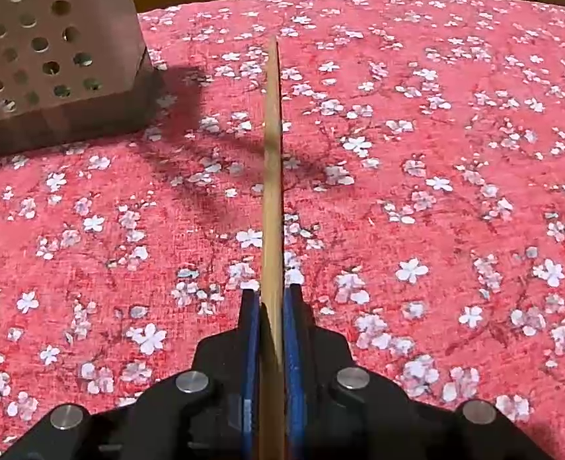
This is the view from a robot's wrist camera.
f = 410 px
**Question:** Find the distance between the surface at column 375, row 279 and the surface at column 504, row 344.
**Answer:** 2.0 in

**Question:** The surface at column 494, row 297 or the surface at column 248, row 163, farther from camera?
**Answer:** The surface at column 248, row 163

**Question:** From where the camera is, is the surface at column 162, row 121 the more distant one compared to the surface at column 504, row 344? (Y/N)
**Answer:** Y

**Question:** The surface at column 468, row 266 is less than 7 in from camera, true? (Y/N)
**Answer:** Y

